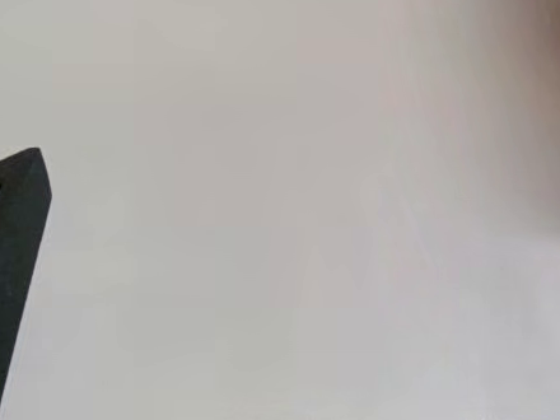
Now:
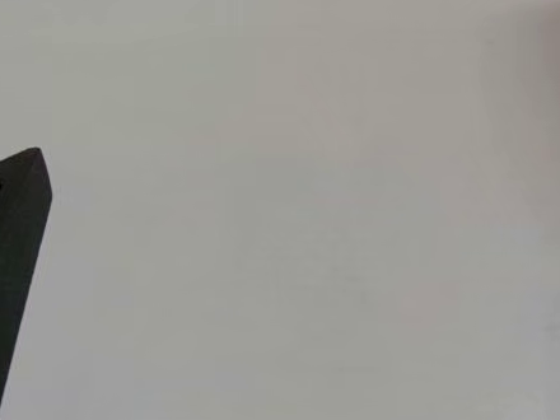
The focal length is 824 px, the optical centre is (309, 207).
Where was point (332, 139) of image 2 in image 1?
[256, 82]
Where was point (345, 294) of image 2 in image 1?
[263, 230]
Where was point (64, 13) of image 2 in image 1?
out of view
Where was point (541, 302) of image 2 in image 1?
[442, 244]
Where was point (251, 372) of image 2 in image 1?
[172, 299]
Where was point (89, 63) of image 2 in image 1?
out of view
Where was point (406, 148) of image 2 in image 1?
[326, 94]
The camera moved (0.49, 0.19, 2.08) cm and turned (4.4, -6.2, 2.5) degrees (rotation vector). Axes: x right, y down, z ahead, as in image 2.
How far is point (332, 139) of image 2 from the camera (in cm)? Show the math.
In image 1: (256, 82)
Lens distortion: small
With the camera's turn undone = (256, 82) rotated by (-4.4, 6.2, -2.5) degrees = (341, 147)
Disparity in x = 341 - 332 = 9 px, too small to triangulate
Depth by eye: about 40.4 cm
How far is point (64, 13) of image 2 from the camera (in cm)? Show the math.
In image 1: out of view, so can't triangulate
Depth by eye: about 48.8 cm
